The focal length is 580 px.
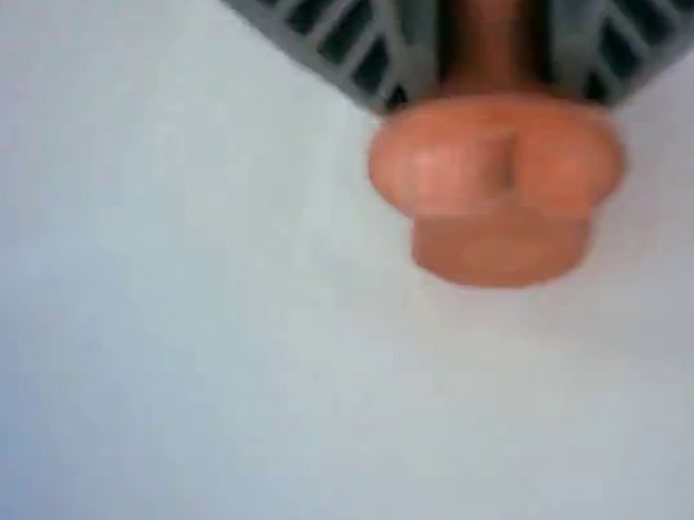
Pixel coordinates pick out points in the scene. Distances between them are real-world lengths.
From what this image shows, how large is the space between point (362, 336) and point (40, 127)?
8.3cm

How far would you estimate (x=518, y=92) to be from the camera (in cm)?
7.0

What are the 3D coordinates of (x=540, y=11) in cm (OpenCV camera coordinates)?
(2.5, -3.2, 7.6)

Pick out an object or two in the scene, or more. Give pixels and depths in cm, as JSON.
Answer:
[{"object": "bolt", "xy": [494, 184], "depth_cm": 6.9}]

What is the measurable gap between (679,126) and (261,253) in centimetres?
9.4

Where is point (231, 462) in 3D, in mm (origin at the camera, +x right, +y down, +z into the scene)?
(-29, 51, 151)

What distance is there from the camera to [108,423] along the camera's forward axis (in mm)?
146

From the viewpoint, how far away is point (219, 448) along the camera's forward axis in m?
0.15

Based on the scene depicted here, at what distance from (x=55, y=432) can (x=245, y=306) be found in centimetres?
5.8

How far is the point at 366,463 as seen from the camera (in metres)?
0.15

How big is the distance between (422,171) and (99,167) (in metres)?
0.08

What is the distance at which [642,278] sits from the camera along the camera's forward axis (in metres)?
0.14

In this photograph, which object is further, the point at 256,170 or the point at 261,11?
the point at 256,170

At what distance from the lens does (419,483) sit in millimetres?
155

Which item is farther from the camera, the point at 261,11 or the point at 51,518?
the point at 51,518

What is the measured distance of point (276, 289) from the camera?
5.35 inches

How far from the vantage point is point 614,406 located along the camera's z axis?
0.15m
